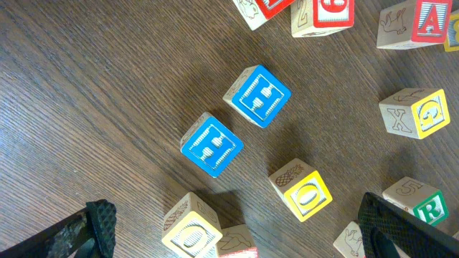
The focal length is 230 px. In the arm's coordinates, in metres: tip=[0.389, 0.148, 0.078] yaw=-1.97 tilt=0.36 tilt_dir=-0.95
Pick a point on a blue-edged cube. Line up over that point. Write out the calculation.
Blue-edged cube: pixel (211, 145)
Spot straight below the gripper: (211, 168)
Gap right in the image ≈ 0.000 m
Gap up in the image ≈ 0.015 m
Image right, in the arm's axes = (cos(yaw), sin(yaw)) = (cos(-1.97), sin(-1.97)) = (-0.389, -0.921)
Image up, in the arm's axes = (-sin(yaw), cos(yaw)) = (0.921, -0.389)
Move = gap right * image right + gap up * image up = 0.000 * (-0.389, -0.921) + 0.015 * (0.921, -0.389) = (0.014, -0.006) m
Target = tip + move = (0.389, 0.148) + (0.014, -0.006) = (0.403, 0.142) m
Length of the move = sqrt(0.014^2 + (-0.006)^2) = 0.015 m
Lined up already (within 0.02 m)? 0.015 < 0.02, so yes
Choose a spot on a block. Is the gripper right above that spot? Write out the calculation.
Block: pixel (257, 96)
Spot straight below the gripper: (211, 168)
Gap right in the image ≈ 0.029 m
Gap up in the image ≈ 0.047 m
Image right, in the arm's axes = (cos(yaw), sin(yaw)) = (cos(-1.97), sin(-1.97)) = (-0.389, -0.921)
Image up, in the arm's axes = (-sin(yaw), cos(yaw)) = (0.921, -0.389)
Move = gap right * image right + gap up * image up = 0.029 * (-0.389, -0.921) + 0.047 * (0.921, -0.389) = (0.032, -0.045) m
Target = tip + move = (0.389, 0.148) + (0.032, -0.045) = (0.421, 0.103) m
Length of the move = sqrt(0.032^2 + (-0.045)^2) = 0.055 m
Lined up (within 0.02 m)? 0.055 >= 0.02, so no
